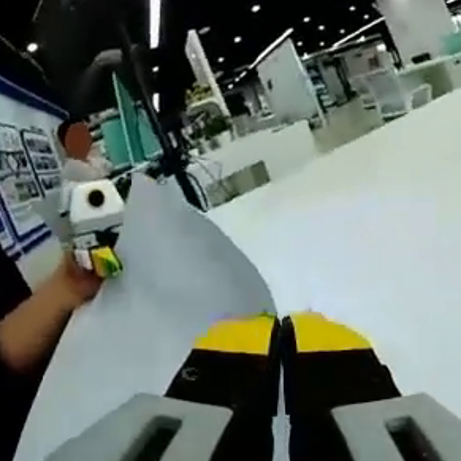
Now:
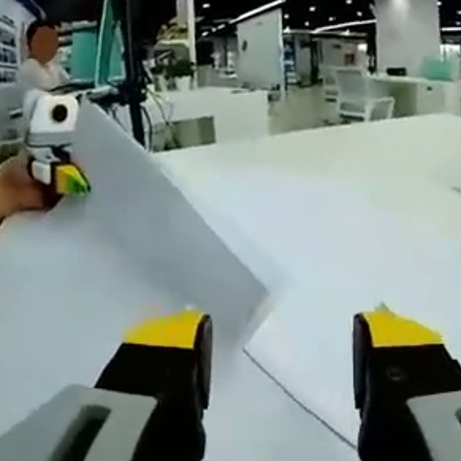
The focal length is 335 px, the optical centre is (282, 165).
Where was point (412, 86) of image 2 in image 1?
[441, 66]
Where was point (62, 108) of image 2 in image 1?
[98, 193]
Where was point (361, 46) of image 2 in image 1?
[380, 47]
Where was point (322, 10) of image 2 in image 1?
[331, 26]
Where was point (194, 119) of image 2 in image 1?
[244, 169]
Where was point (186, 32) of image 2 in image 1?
[210, 90]
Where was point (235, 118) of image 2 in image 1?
[283, 155]
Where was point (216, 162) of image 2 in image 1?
[270, 201]
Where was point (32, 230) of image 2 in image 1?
[101, 316]
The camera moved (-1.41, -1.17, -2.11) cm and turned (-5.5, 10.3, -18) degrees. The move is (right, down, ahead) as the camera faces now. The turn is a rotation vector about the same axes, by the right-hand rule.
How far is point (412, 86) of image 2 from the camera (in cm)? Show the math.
Same point in image 1: (441, 66)
Lens distortion: too large to triangulate
Estimated depth ~ 344.8 cm
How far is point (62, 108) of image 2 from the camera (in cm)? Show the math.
Same point in image 1: (98, 193)
Lens distortion: too large to triangulate
Estimated depth ~ 35.4 cm
